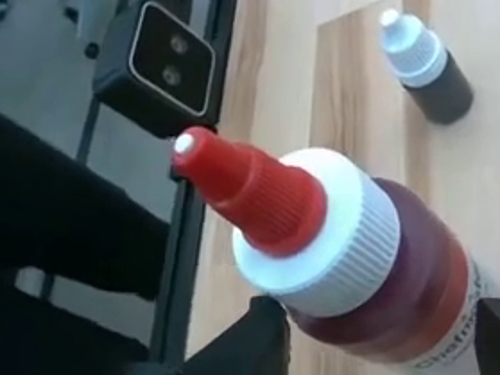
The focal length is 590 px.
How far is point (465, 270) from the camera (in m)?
0.115
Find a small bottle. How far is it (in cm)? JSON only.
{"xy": [344, 244], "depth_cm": 8.7}
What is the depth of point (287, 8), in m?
0.287
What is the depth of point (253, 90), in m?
0.276
